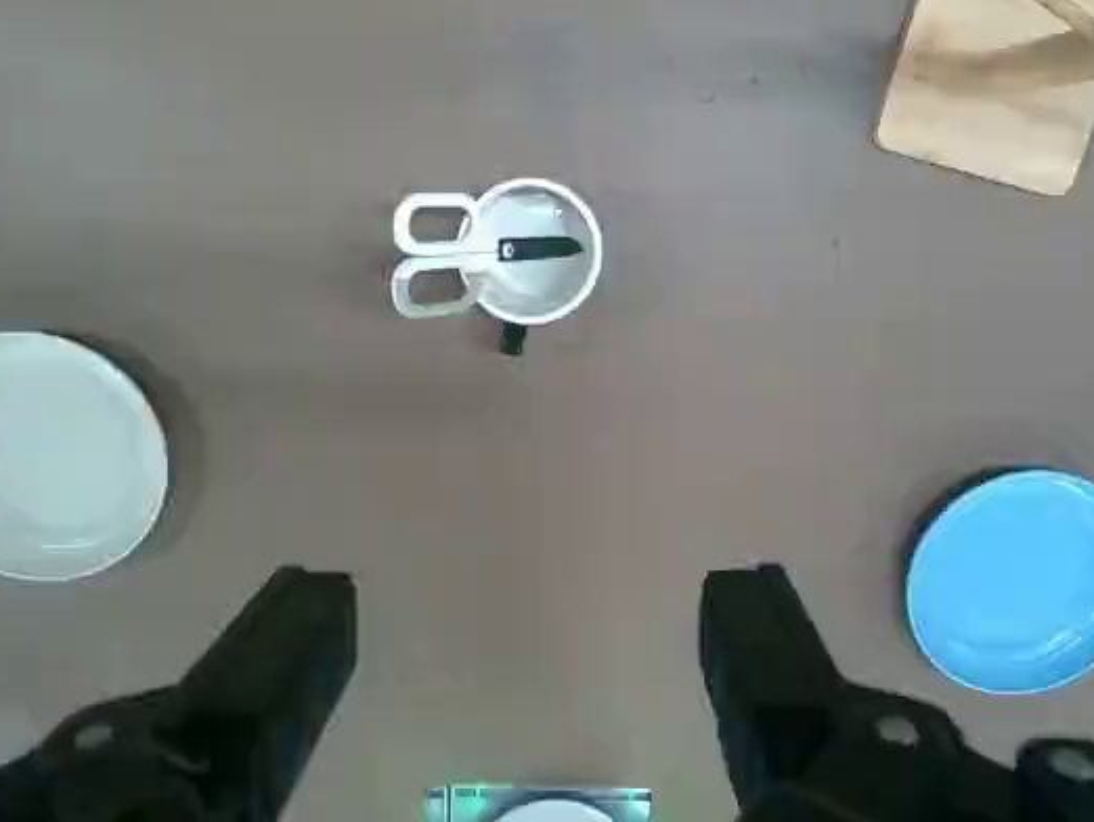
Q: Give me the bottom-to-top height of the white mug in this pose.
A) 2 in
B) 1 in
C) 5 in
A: C
